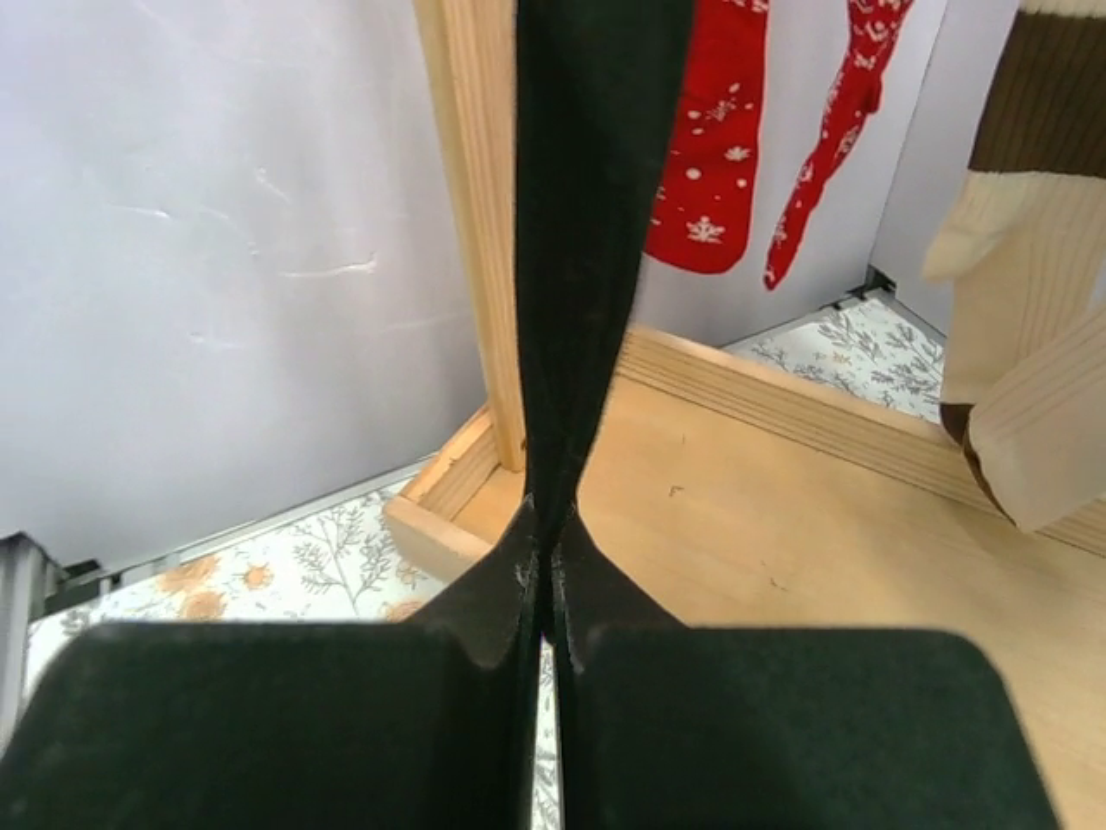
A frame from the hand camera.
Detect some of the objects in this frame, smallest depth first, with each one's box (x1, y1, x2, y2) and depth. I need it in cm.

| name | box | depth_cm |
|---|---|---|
| red snowflake tie | [764, 0, 912, 290] | 32.6 |
| beige striped cloth | [923, 0, 1106, 531] | 33.2 |
| red snowflake tie | [646, 0, 769, 275] | 40.3 |
| wooden rack | [385, 0, 1106, 828] | 47.1 |

